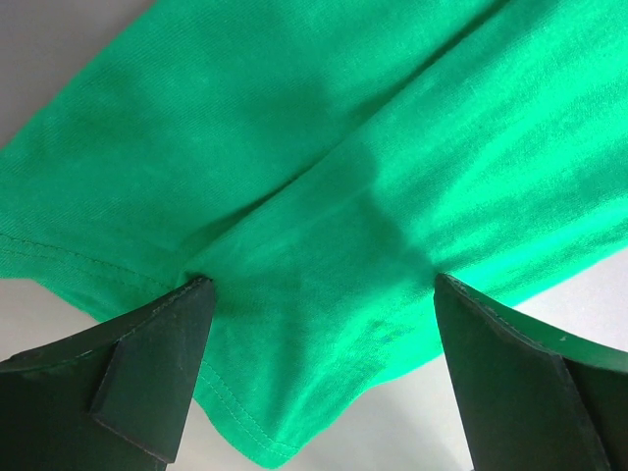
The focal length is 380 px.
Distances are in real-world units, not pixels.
Please give distance of the spot at [13, 342] from the spot at [480, 56].
roughly 204 millimeters
Along the viewing direction, how far away is the spot at [13, 342]?
roughly 158 millimeters
Range to the spot at [204, 269]?
roughly 144 millimeters
what is distance of the spot at [417, 129] to the camera
roughly 118 millimeters
Measure the spot at [417, 129] to the spot at [604, 249], straight line.
roughly 100 millimeters
